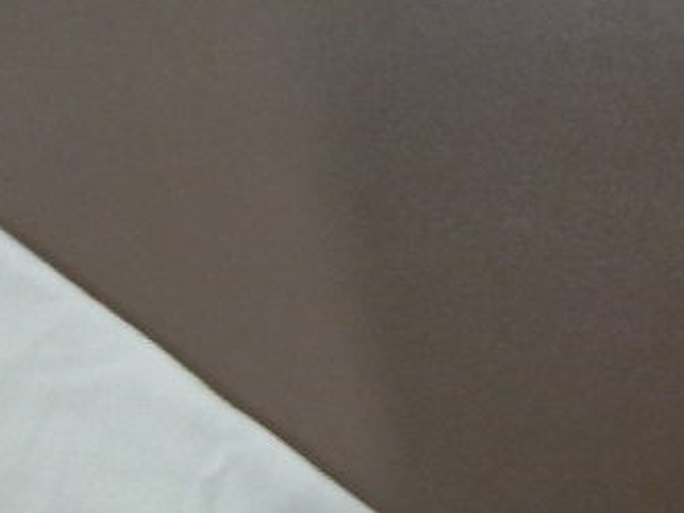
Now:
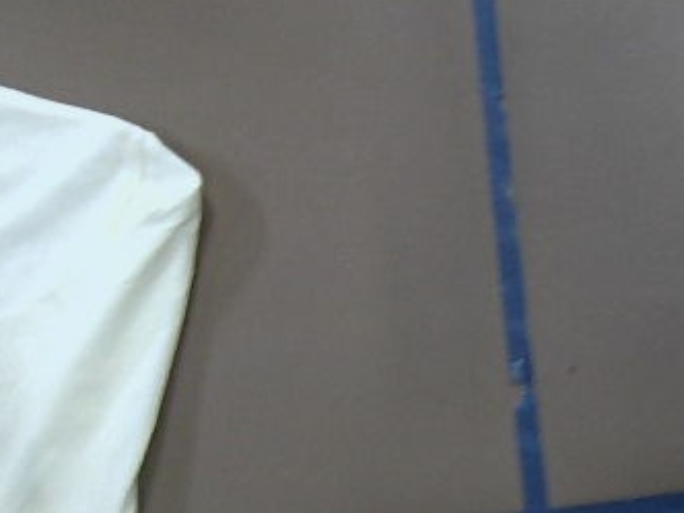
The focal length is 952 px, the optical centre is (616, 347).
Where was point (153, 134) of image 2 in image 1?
out of view
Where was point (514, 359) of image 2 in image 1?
out of view
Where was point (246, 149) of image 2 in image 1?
out of view
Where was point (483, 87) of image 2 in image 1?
out of view
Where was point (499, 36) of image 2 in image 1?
out of view
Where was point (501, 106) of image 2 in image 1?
out of view
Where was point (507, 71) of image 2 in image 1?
out of view
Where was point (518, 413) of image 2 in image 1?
out of view
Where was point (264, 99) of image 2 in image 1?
out of view
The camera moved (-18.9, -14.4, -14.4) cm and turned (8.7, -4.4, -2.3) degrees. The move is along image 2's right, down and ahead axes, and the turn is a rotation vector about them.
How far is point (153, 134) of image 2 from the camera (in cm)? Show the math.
Same point in image 1: out of view, so can't triangulate
Estimated depth ≈ 41.9 cm
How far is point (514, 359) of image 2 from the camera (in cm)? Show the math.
Same point in image 1: out of view, so can't triangulate
Estimated depth ≈ 37.9 cm
